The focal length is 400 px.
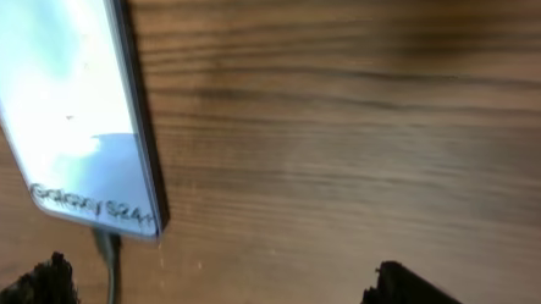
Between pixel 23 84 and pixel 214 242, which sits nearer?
pixel 23 84

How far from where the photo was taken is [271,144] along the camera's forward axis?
0.146m

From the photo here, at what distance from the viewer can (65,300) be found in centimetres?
8.3

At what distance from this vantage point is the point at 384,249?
15.9 centimetres

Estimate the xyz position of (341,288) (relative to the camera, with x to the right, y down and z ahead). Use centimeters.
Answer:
(3.0, 5.9, 17.7)

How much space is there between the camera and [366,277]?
6.67 inches

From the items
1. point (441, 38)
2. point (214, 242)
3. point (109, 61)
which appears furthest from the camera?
point (214, 242)

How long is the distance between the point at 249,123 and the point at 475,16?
0.248 feet

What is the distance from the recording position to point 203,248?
0.189 metres

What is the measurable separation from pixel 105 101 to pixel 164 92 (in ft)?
0.074

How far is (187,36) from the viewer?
0.130 metres

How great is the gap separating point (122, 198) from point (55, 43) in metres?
0.071

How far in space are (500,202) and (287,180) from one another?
70 millimetres

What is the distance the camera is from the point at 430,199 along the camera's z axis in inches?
5.55

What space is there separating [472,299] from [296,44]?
119 mm

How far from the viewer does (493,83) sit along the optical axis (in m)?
0.115

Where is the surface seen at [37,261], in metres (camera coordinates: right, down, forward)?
(-0.150, 0.071, 0.243)

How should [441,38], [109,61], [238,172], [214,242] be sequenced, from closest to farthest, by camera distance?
[441,38]
[109,61]
[238,172]
[214,242]

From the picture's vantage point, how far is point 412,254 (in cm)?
15.6

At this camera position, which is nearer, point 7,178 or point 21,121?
point 21,121

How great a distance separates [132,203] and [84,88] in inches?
2.16

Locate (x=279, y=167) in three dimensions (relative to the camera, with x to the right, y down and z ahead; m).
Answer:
(0.003, 0.006, 0.151)
